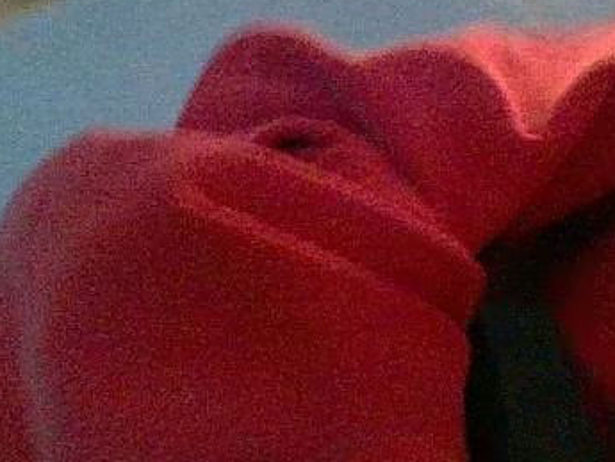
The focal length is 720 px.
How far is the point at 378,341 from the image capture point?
6.0 centimetres

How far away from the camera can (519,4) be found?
0.283 meters

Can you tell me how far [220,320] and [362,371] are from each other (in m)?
0.012

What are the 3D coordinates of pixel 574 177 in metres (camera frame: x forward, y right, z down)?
(0.079, 0.030, -0.006)

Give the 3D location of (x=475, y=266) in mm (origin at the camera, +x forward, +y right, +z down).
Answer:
(69, 16, 3)

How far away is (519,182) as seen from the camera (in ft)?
0.245

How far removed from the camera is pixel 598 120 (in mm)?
79

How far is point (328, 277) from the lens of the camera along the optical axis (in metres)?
0.062

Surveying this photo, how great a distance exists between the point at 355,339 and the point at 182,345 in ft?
0.046

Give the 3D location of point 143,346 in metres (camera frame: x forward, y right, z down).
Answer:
(0.060, -0.013, 0.009)

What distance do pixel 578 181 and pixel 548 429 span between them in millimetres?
32

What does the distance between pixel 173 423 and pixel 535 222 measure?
4.5 cm

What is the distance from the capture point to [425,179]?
0.247ft

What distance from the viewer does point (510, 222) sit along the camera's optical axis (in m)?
0.076

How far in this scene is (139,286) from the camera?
2.42 inches

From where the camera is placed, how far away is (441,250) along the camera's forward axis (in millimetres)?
66
